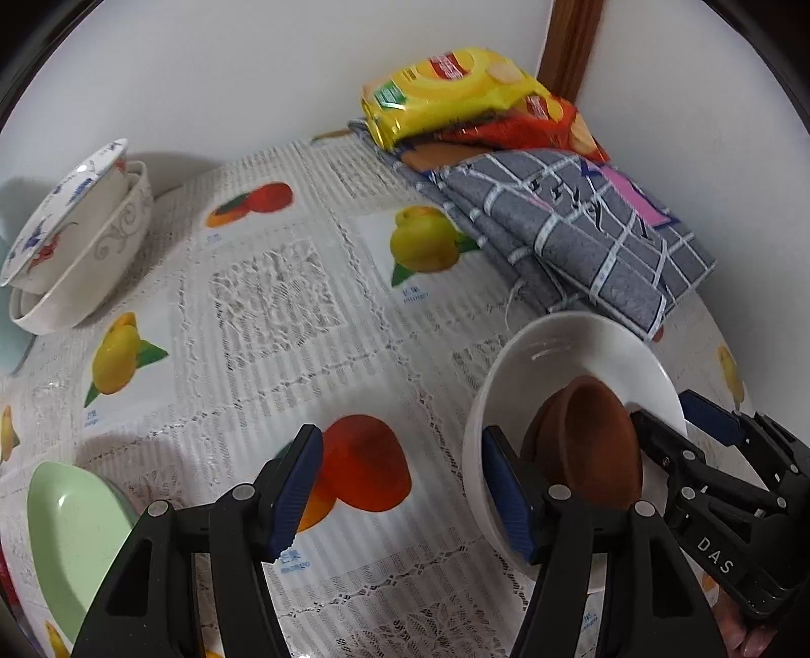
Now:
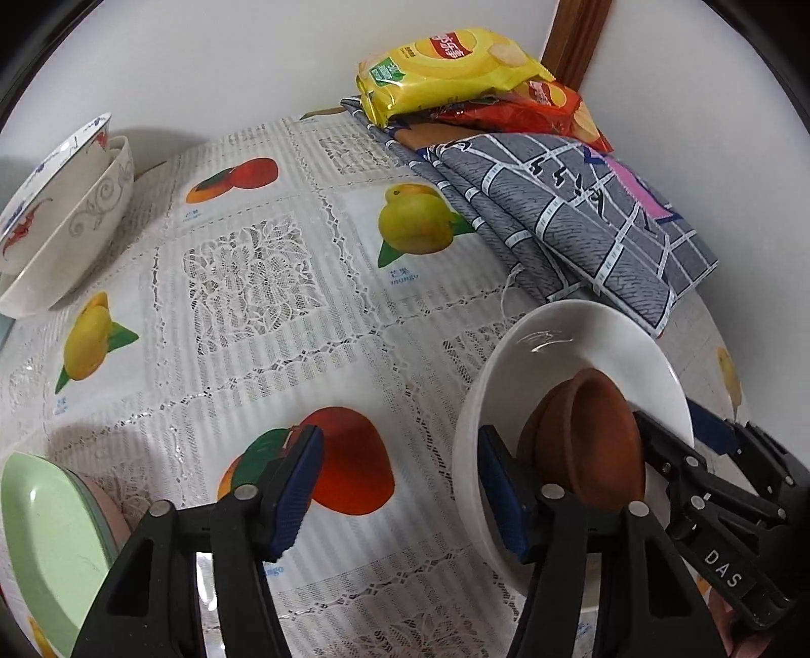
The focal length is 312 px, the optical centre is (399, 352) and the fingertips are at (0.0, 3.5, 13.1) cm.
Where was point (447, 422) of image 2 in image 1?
[457, 426]
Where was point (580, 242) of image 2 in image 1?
[576, 256]
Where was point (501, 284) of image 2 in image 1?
[505, 298]
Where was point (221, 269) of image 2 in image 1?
[246, 290]
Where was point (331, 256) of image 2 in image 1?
[348, 277]
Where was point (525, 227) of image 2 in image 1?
[525, 244]
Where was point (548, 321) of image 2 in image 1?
[546, 332]
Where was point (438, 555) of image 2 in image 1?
[451, 548]
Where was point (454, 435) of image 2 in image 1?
[463, 438]
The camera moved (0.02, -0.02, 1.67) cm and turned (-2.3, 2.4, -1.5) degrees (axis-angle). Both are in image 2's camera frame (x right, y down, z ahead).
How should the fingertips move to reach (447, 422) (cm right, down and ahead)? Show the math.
Match in image 1: (457, 426)
Lens distortion: small
Corrected for the turn = (457, 426) rotated by (2.3, -2.4, 1.5) degrees = (441, 414)
Parallax in y = 414 - 422 = -8 px, too small to triangulate
Depth by eye ≈ 14.5 cm
Right of the camera = (x - centre x) * depth / focal length = (447 - 399) * 14.5 / 312 = 2.2 cm
Down from the camera = (y - centre y) * depth / focal length = (422 - 352) * 14.5 / 312 = 3.3 cm
From the fingertips = (right, down, depth) - fingertips = (2.2, 3.3, 14.5) - (0.0, 3.5, 13.1) = (2.2, -0.2, 1.4) cm
Would the fingertips close on that exact spot? maybe
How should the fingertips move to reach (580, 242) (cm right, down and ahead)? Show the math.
Match in image 1: (576, 256)
Lens distortion: too large to triangulate
Depth by eye ≈ 13.7 cm
Right of the camera ≈ 9.5 cm
Down from the camera ≈ -5.8 cm
From the fingertips = (right, down, depth) - fingertips = (9.5, -5.8, 13.7) - (0.0, 3.5, 13.1) = (9.5, -9.3, 0.6) cm
Would the fingertips close on that exact spot? no
